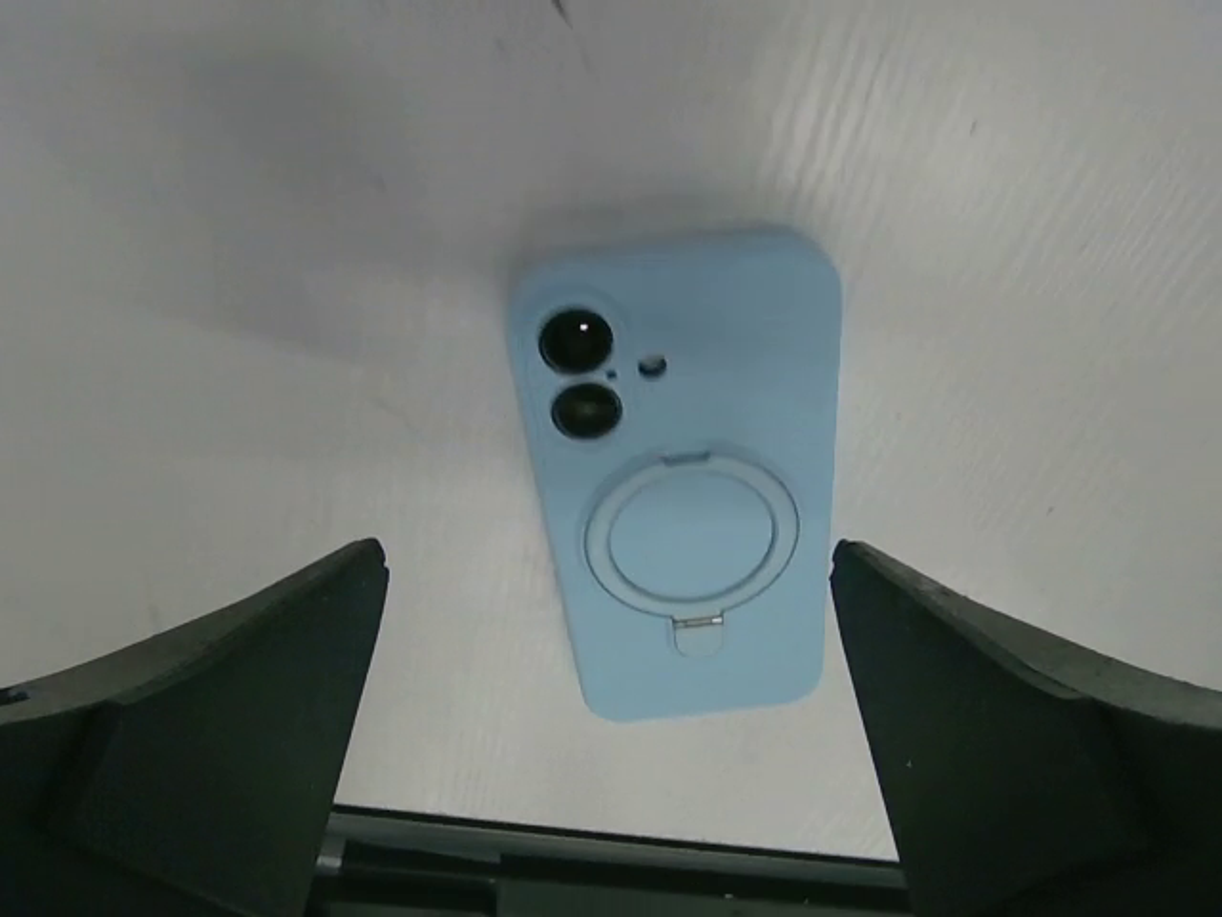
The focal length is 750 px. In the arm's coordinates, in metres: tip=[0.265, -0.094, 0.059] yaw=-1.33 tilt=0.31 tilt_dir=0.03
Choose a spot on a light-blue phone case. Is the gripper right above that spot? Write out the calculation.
Light-blue phone case: pixel (690, 516)
Going straight down, the gripper lands at: (600, 458)
Offset right in the image ≈ 0.023 m
Offset up in the image ≈ -0.020 m
Image right, in the arm's axes = (cos(yaw), sin(yaw)) = (cos(-1.33), sin(-1.33)) = (0.238, -0.971)
Image up, in the arm's axes = (-sin(yaw), cos(yaw)) = (0.971, 0.238)
Move = offset right · image right + offset up · image up = 0.023 · (0.238, -0.971) + (-0.020) · (0.971, 0.238) = (-0.014, -0.027) m
New position = tip + move = (0.265, -0.094) + (-0.014, -0.027) = (0.251, -0.121) m
Distance to move = √((-0.014)² + (-0.027)²) = 0.030 m
Lined up (within 0.02 m)? 0.030 ≥ 0.02, so no
